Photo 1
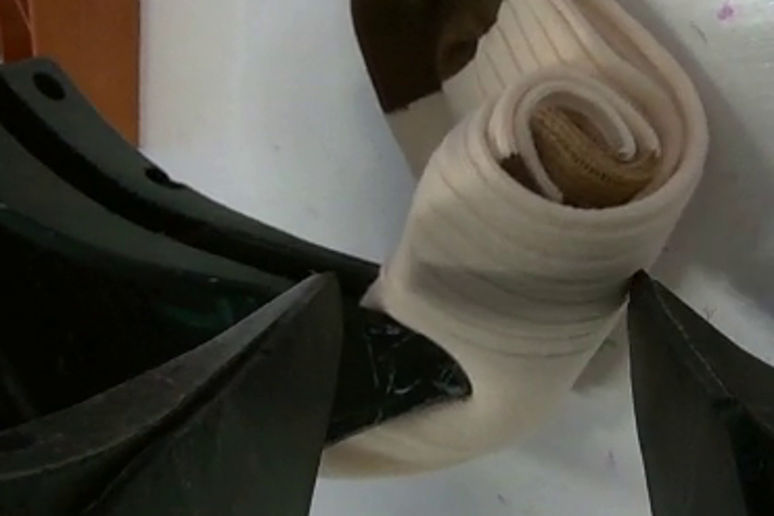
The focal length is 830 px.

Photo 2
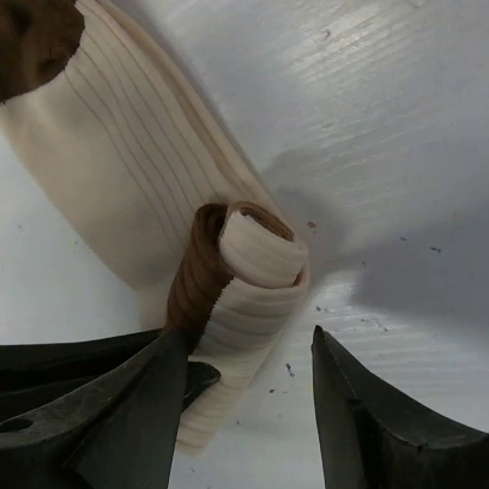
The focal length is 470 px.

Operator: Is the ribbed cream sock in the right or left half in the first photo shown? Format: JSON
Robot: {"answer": "right"}
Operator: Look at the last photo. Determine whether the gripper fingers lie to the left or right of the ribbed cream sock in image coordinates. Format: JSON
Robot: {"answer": "right"}
